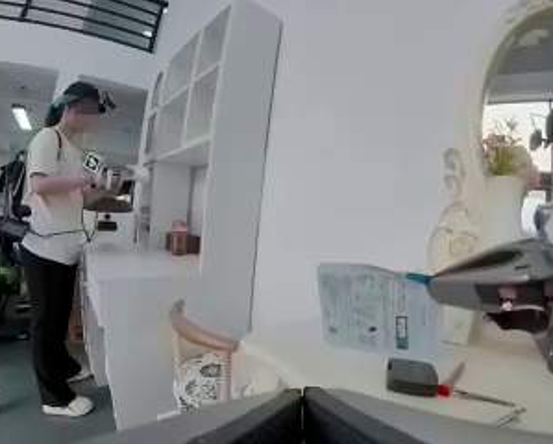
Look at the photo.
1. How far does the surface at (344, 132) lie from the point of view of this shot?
87.0 cm
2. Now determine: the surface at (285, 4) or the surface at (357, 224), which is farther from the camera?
The surface at (285, 4)
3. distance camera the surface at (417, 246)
64.8 cm
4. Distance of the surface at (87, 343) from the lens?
129.6 cm
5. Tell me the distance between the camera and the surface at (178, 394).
72.6 cm
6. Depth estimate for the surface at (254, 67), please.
111.7 cm
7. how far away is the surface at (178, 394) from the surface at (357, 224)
74.8 cm
